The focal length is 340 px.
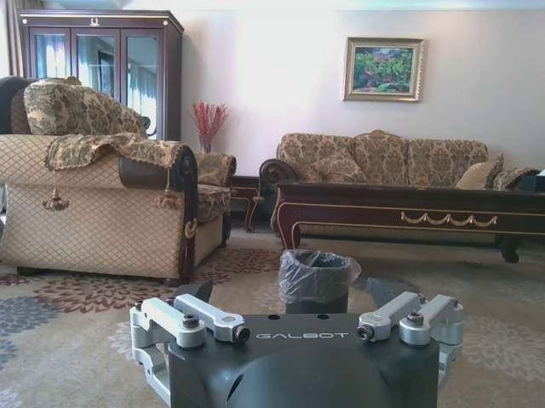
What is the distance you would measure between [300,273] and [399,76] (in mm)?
3191

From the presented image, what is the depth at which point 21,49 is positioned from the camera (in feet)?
11.281

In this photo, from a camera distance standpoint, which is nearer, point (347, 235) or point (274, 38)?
point (347, 235)

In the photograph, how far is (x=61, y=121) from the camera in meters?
1.538

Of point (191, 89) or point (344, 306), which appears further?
point (191, 89)

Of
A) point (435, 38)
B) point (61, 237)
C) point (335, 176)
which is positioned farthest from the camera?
point (435, 38)

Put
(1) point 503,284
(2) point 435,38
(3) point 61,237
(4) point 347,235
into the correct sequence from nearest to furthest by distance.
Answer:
(3) point 61,237
(1) point 503,284
(4) point 347,235
(2) point 435,38

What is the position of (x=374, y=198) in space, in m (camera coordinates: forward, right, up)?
(1.638, 0.493, 0.052)

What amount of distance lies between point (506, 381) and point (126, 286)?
58.28 inches

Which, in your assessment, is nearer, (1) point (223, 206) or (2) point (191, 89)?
(1) point (223, 206)

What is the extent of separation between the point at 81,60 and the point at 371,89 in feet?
9.979

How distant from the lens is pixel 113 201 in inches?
59.78

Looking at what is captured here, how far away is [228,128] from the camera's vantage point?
374.5 cm

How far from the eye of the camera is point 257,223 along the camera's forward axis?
11.352 feet

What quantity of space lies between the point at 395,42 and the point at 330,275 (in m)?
3.322

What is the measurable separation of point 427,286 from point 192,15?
11.759 ft

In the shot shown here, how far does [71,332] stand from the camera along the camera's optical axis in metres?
1.107

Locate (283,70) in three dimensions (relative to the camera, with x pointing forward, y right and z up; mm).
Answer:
(3632, 105, 1504)

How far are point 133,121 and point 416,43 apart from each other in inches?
116.72

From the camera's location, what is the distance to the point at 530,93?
11.314 feet

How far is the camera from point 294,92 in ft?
11.960

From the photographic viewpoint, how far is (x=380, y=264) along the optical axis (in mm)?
2136

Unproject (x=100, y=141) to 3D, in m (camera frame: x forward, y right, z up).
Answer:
(1.321, -0.687, 0.268)
